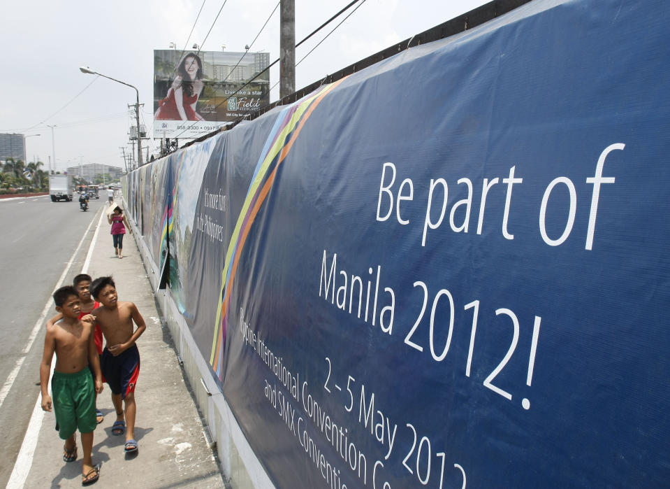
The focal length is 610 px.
Query: how long is the thing, the green shorts at (74, 402)
Answer in m. No need to be exact.
Result: 0.4
Query: The boy walking on sidewalk at (72, 378) width? Answer in m. No need to be exact.
Result: 0.4
Query: Set the gripper width for the green shorts at (74, 402): how wide is it? Answer in m. No need to be exact.
Result: 0.3
